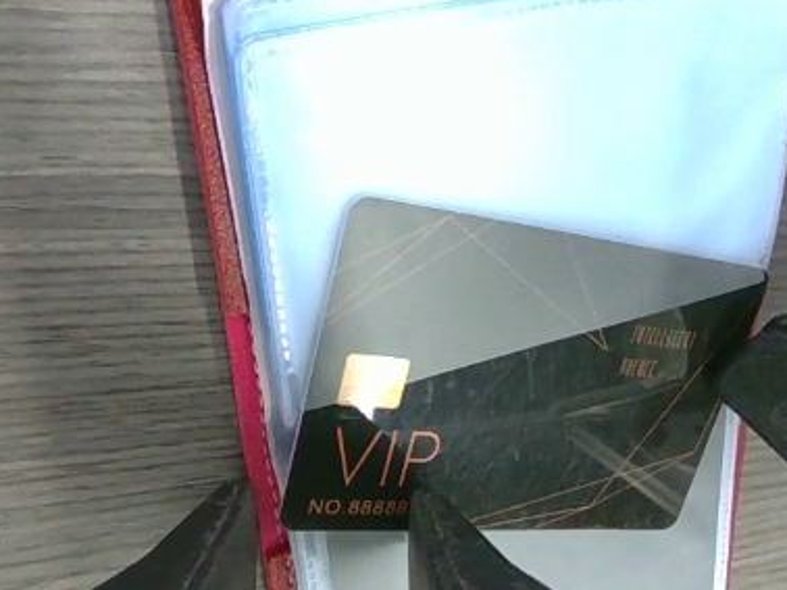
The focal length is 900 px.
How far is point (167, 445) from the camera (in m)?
0.142
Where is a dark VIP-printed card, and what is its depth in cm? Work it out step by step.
Position in the image: (523, 342)
Endpoints: (499, 526), (554, 231)
Apparent span = sqrt((554 - 499)**2 + (526 - 231)**2) = 300 px
Actual span ~ 5.3 cm
Distance from the camera = focal length * actual span / apparent span = 900 * 5.3 / 300 = 15.9 cm
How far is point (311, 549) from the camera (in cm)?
14.9
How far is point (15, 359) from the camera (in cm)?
12.7
